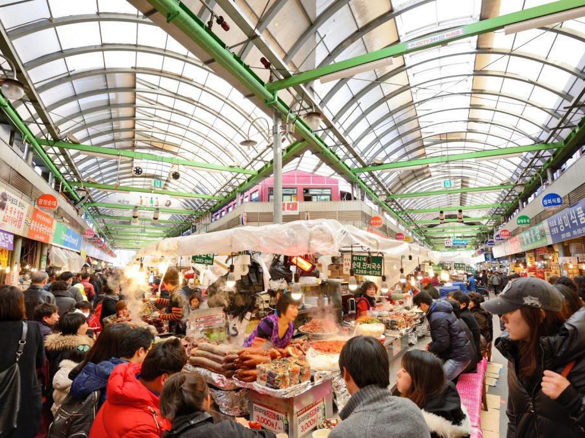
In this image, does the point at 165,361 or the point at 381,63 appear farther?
the point at 381,63

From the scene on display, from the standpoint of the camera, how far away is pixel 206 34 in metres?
6.62

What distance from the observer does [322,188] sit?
799 inches

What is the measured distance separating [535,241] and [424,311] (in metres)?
14.8

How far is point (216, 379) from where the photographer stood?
4237 millimetres

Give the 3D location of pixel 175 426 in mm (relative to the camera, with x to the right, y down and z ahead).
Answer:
(-671, 1192, 1837)

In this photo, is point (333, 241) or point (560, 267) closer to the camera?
point (333, 241)

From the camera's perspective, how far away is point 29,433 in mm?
3196

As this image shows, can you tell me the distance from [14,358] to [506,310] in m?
4.16

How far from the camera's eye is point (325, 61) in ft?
32.4

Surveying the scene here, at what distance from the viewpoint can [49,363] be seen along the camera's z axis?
374cm

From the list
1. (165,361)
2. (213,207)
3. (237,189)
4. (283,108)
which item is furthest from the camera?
(213,207)

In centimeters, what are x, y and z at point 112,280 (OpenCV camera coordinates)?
(-639, 217, 1140)

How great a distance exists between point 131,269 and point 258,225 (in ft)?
24.2

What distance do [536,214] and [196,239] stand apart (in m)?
19.3

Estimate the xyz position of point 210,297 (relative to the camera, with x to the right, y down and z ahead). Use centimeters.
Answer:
(-208, 198, 808)

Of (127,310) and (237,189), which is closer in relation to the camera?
(127,310)

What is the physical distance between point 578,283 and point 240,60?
9776 millimetres

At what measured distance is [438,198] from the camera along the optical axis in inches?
1340

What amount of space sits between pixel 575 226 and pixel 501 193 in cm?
1760

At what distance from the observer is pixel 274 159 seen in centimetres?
997

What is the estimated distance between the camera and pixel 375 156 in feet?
57.8

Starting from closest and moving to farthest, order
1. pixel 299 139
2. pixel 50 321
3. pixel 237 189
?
pixel 50 321
pixel 299 139
pixel 237 189
